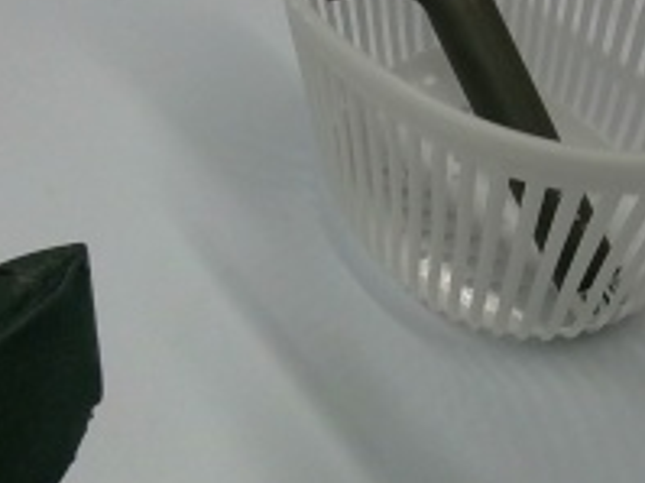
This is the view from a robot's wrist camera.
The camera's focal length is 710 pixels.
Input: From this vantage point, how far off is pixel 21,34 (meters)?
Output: 0.318 m
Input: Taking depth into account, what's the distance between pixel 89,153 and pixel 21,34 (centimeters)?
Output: 8.7 cm
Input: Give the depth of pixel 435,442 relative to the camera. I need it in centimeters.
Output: 19.8 cm
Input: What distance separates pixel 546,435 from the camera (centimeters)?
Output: 19.5 cm
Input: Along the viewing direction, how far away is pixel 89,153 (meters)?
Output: 0.273 m
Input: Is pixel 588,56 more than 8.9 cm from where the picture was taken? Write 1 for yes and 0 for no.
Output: 1
